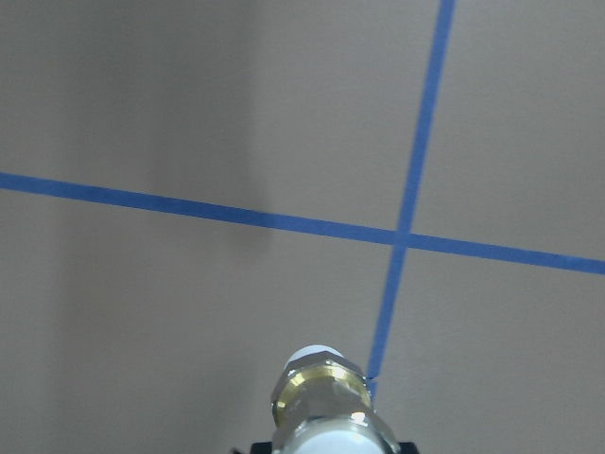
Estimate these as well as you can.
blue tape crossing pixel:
<401, 237>
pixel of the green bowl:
green bowl not visible
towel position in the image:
not in view
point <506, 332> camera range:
33 centimetres
